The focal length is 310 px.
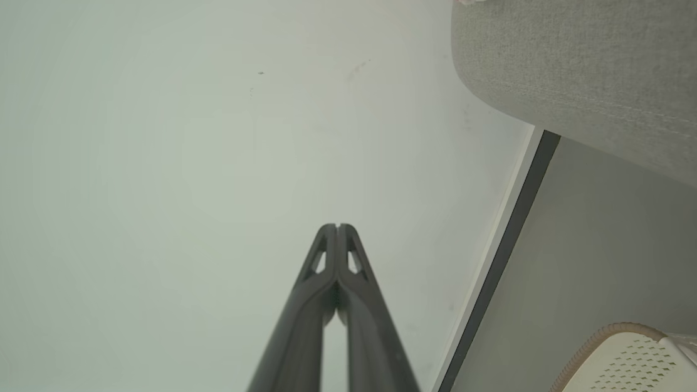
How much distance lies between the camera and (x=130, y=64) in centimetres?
50.3

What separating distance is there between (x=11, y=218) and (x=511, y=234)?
3.566 ft

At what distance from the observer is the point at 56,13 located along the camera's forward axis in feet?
1.498

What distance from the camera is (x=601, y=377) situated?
1.197 ft

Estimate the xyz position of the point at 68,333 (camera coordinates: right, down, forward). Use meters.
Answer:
(-0.731, 0.357, 0.716)

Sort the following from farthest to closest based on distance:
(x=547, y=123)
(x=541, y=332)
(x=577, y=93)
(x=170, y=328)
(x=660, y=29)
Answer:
(x=170, y=328), (x=541, y=332), (x=547, y=123), (x=577, y=93), (x=660, y=29)

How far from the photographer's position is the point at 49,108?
1.671ft

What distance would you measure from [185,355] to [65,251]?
0.396 m

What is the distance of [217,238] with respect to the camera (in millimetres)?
651

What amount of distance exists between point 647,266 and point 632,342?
18.2cm

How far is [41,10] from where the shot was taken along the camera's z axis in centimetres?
45.2

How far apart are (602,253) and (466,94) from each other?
0.368m

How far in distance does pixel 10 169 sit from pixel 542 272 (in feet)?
3.608

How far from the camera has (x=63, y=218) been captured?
59.3 cm

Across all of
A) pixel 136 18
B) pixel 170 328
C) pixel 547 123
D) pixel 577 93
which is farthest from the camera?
pixel 170 328

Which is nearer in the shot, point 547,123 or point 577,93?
point 577,93

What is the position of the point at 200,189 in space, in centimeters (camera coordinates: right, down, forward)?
(-30.1, -1.4, 60.3)

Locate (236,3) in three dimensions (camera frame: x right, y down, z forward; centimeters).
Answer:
(-17.9, -30.8, 48.7)

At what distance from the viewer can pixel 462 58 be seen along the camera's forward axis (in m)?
0.366

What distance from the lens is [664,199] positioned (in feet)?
1.399

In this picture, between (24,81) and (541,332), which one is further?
(541,332)

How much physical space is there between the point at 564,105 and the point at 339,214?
1.551 feet

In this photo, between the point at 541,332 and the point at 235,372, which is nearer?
the point at 541,332
